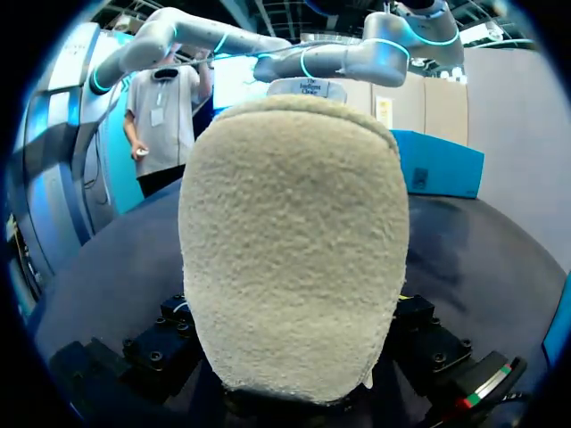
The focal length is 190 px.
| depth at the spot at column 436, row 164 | 34 cm |
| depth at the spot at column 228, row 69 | 134 cm |
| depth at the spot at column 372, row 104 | 180 cm |
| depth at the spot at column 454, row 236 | 21 cm |
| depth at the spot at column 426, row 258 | 17 cm |
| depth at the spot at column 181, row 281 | 15 cm |
